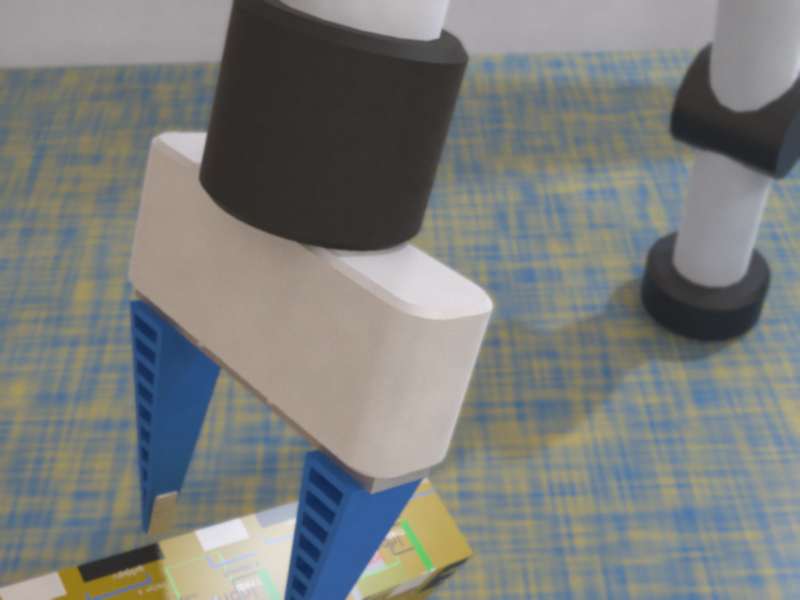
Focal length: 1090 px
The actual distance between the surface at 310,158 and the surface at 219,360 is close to 8.3 centimeters.
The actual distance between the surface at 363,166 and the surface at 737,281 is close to 44.8 centimeters.
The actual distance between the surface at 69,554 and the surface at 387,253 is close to 35.8 centimeters.
